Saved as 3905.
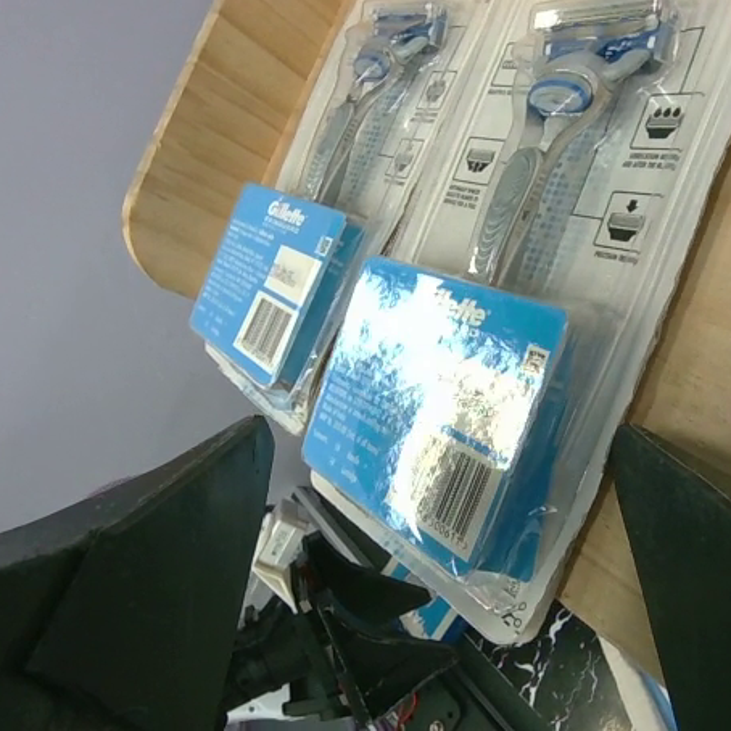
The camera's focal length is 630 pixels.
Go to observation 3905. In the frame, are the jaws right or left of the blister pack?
Left.
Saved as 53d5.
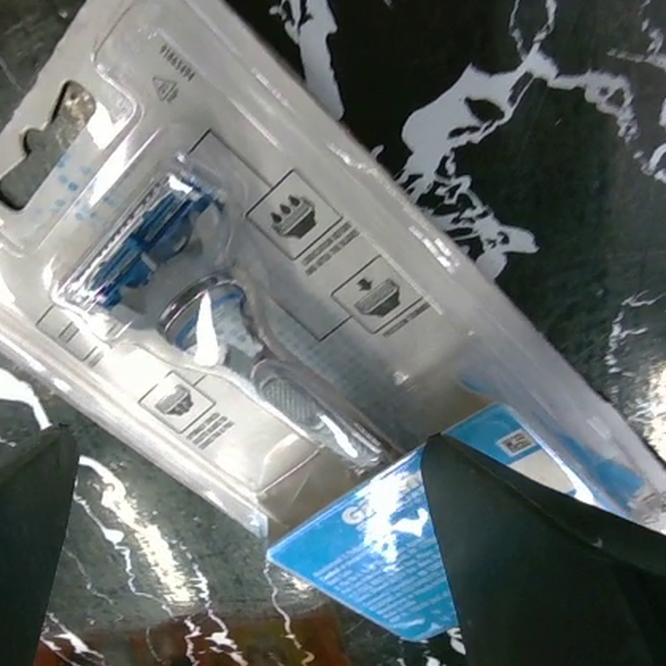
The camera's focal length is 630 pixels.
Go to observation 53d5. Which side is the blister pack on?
Left.
